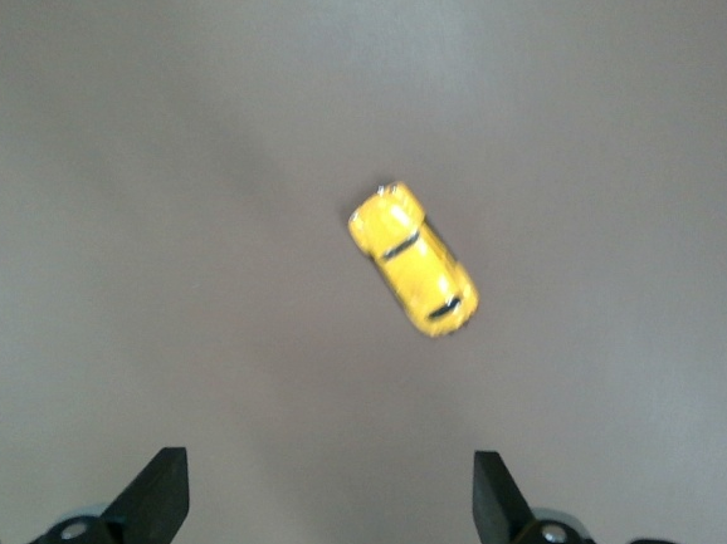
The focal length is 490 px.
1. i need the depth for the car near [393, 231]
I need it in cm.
30.8 centimeters
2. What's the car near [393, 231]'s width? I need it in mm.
44 millimeters
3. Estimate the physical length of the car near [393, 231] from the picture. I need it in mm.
104 millimeters
